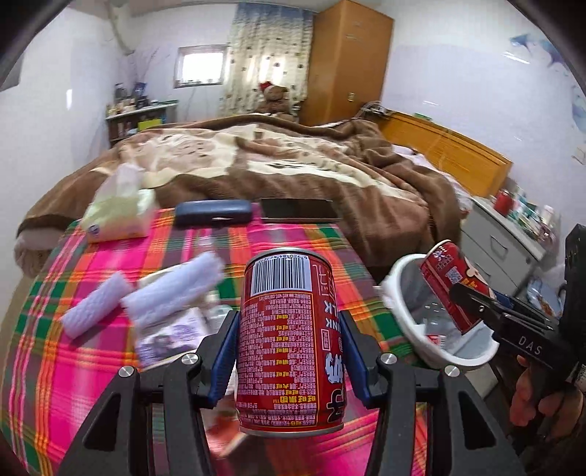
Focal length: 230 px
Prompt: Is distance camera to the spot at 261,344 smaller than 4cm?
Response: no

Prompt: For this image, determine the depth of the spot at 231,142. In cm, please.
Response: 100.1cm

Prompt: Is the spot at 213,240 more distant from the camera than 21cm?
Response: yes

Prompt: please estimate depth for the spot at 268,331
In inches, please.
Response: 3.6in

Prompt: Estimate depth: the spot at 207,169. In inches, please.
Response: 25.6in

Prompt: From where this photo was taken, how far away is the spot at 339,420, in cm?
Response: 7.8cm

